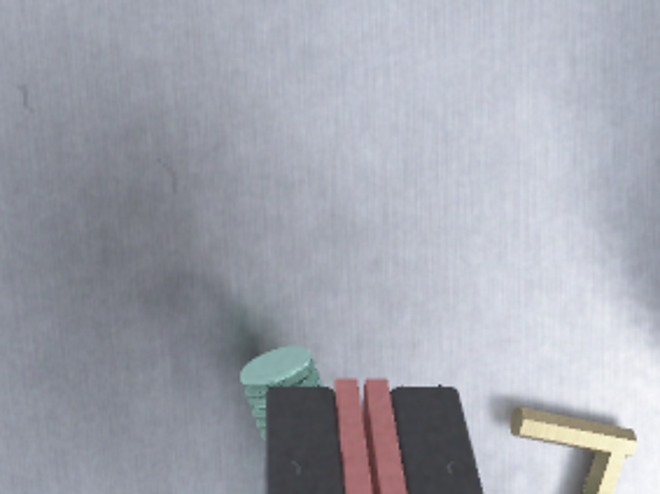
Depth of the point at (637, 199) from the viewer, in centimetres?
I'd say 18.2 centimetres.

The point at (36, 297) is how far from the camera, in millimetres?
It's 164 millimetres away.

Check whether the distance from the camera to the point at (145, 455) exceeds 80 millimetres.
Yep

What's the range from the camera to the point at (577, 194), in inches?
I'd estimate 7.1 inches.

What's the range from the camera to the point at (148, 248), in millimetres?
That's 166 millimetres.

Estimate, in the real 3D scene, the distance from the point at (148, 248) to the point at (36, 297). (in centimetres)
approx 1.9 centimetres

